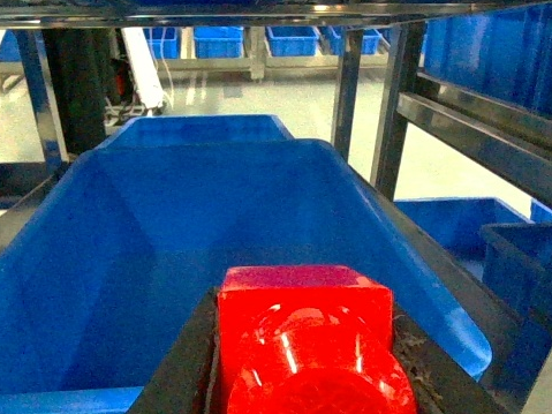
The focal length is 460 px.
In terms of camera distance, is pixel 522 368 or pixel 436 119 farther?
pixel 436 119

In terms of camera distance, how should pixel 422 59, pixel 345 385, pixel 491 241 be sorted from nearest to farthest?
1. pixel 345 385
2. pixel 491 241
3. pixel 422 59

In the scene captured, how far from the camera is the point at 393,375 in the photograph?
7.1 centimetres

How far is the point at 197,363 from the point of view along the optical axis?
73 mm

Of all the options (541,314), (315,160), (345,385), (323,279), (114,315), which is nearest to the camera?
(345,385)

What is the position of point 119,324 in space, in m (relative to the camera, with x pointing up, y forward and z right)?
(-0.135, 0.524, -0.180)

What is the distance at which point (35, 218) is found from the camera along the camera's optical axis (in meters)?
0.411

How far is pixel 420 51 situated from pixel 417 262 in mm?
717

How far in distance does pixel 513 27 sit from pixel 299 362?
0.834m

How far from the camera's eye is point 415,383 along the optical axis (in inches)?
2.93

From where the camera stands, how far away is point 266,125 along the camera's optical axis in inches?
40.83

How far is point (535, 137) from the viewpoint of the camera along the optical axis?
2.095 feet

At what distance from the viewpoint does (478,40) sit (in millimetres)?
854

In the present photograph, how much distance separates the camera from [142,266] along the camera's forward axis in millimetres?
629

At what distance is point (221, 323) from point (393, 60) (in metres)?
0.972

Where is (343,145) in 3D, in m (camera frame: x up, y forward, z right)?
(0.139, 1.069, 0.153)

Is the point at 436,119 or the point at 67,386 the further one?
the point at 436,119

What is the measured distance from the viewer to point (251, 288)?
81 millimetres

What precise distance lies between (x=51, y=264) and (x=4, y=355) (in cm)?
11.1

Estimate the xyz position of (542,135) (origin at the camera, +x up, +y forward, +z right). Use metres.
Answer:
(0.094, 0.626, 0.349)

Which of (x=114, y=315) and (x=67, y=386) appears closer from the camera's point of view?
(x=67, y=386)

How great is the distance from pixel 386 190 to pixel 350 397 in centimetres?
103.9

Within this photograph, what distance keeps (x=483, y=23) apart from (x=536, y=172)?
37.0cm
